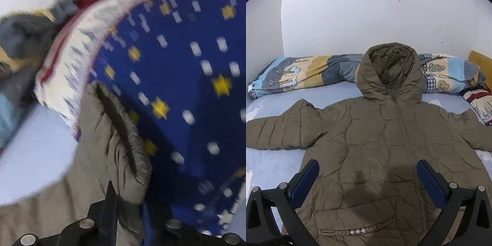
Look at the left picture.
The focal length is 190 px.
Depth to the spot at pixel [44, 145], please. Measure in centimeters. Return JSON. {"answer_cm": 36.6}
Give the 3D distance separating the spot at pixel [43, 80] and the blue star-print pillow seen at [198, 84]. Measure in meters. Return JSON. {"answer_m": 0.407}
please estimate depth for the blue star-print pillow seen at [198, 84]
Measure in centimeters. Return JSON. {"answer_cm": 13.8}
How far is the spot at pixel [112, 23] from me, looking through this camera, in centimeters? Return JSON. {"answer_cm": 26.8}
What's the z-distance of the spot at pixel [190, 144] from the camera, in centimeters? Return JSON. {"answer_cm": 13.6}
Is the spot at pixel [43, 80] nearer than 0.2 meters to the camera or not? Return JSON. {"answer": false}
